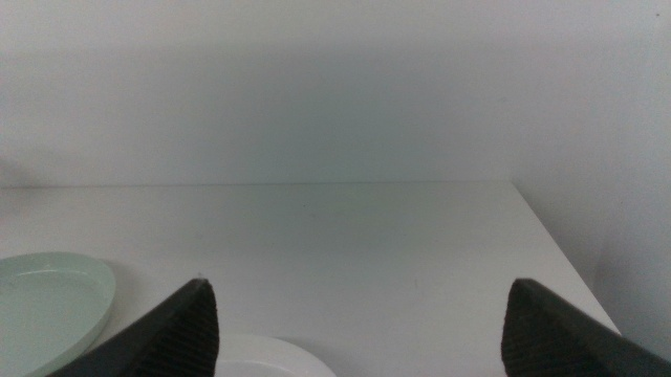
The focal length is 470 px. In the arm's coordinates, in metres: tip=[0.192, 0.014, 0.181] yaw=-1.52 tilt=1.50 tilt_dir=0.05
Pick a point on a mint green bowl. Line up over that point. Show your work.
Mint green bowl: at (57, 284)
Going straight down, the gripper lands: below the image
Offset right in the image ~ -0.269 m
Offset up in the image ~ 0.277 m
Image right, in the arm's axes = (cos(yaw), sin(yaw)) = (cos(-1.52), sin(-1.52)) = (0.051, -0.999)
Image up, in the arm's axes = (-sin(yaw), cos(yaw)) = (0.999, 0.051)
Move = offset right * image right + offset up * image up = -0.269 * (0.051, -0.999) + 0.277 * (0.999, 0.051) = (0.263, 0.283) m
Goal = tip + move = (0.192, 0.014) + (0.263, 0.283) = (0.455, 0.297) m
Length of the move = sqrt(0.263**2 + 0.283**2) = 0.386 m
Lined up to begin with (within 0.02 m)? 0.386 >= 0.02, so no
